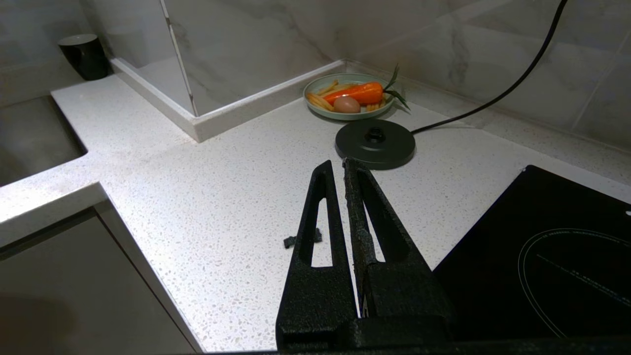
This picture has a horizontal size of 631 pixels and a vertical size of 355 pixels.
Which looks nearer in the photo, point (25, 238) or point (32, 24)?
point (25, 238)

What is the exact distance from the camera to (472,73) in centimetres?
57.7

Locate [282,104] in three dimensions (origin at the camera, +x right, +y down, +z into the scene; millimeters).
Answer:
(-74, -158, 693)

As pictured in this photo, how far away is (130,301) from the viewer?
683 mm

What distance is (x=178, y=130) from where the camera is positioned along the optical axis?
2.074 feet

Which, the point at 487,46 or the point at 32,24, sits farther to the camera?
the point at 32,24

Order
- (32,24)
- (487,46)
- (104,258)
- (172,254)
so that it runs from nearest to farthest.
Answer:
(172,254)
(487,46)
(104,258)
(32,24)

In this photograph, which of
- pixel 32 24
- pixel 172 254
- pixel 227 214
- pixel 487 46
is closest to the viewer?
pixel 172 254

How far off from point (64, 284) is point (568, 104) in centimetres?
90.8

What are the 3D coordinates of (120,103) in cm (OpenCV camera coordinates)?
(-45.3, -17.0, 73.1)

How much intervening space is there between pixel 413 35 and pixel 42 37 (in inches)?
36.17

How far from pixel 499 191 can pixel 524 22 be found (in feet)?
0.86

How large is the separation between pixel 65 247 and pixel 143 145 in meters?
0.22

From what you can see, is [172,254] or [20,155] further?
[20,155]

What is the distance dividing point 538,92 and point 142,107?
78.2cm

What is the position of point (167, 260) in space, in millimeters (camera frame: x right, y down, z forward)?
(-188, 105, 400)

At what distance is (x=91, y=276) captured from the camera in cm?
60.3

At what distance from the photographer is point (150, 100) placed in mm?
713

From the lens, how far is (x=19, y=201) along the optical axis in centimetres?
49.0

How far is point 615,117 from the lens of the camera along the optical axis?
45.8 cm

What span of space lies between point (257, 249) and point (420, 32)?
20.03 inches

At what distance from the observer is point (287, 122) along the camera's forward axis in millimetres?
642

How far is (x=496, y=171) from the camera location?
50.3 centimetres
